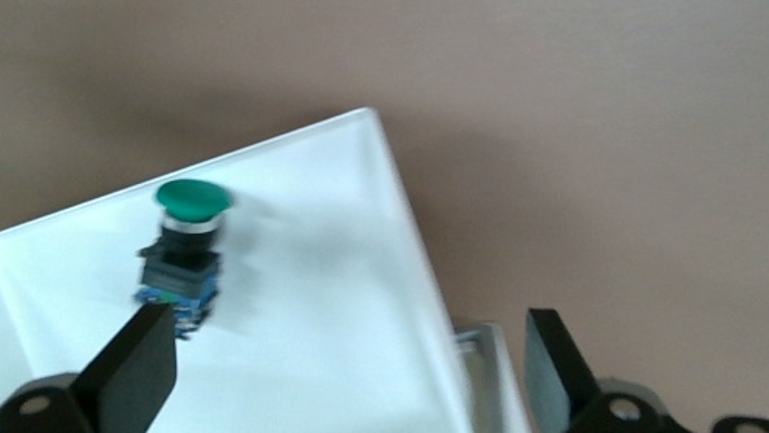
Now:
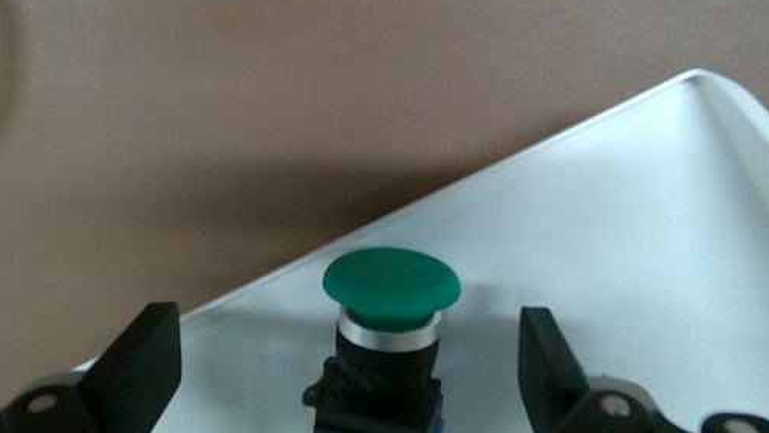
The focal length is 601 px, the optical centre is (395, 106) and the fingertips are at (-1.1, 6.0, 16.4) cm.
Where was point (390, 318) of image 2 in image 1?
[190, 216]
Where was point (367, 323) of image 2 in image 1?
[177, 218]
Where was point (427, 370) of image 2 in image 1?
[209, 245]
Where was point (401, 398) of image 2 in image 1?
[192, 256]
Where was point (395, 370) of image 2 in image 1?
[190, 242]
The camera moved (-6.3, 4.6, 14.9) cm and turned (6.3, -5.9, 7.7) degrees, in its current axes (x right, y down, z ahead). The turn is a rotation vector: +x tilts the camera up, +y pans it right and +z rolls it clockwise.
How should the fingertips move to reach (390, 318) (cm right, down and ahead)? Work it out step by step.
Match in image 1: (190, 216)
Lens distortion: small
Corrected for the turn = (190, 216) rotated by (-6.3, 5.9, -7.7) degrees = (273, 304)
Disparity in x = 273 − 390 = -117 px
Pixels from centre = 273 − 395 = -122 px
Depth = (focal length × move right − pixels from centre × move ahead) ÷ disparity = (601 × (-6.3) − (-122) × 14.9) ÷ (-117) = (-3786.3 − (-1817.8)) ÷ (-117) = -1968.5 ÷ (-117) = 16.8 cm
Right of the camera = (x − centre x) × depth ÷ focal length = (390 − 395) × 16.8 ÷ 601 = -0.1 cm
Down from the camera = (y − centre y) × depth ÷ focal length = (318 − 106) × 16.8 ÷ 601 = 5.9 cm
Offset = (right, down, depth) − fingertips = (-0.1, 5.9, 16.8) − (-1.1, 6.0, 16.4) = (1.0, -0.1, 0.4) cm
Between the fingers? yes
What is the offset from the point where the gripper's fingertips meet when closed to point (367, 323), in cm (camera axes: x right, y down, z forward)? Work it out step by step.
Match in image 1: (177, 218)
Lens distortion: small
Corrected for the turn = (177, 218) rotated by (-6.3, 5.9, -7.7) degrees = (261, 308)
Disparity in x = 261 − 367 = -106 px
Pixels from centre = 261 − 395 = -134 px
Depth = (focal length × move right − pixels from centre × move ahead) ÷ disparity = (601 × (-6.3) − (-134) × 14.9) ÷ (-106) = (-3786.3 − (-1996.6)) ÷ (-106) = -1789.7 ÷ (-106) = 16.9 cm
Right of the camera = (x − centre x) × depth ÷ focal length = (367 − 395) × 16.9 ÷ 601 = -0.8 cm
Down from the camera = (y − centre y) × depth ÷ focal length = (323 − 106) × 16.9 ÷ 601 = 6.1 cm
Offset = (right, down, depth) − fingertips = (-0.8, 6.1, 16.9) − (-1.1, 6.0, 16.4) = (0.3, 0.1, 0.5) cm
Between the fingers? yes
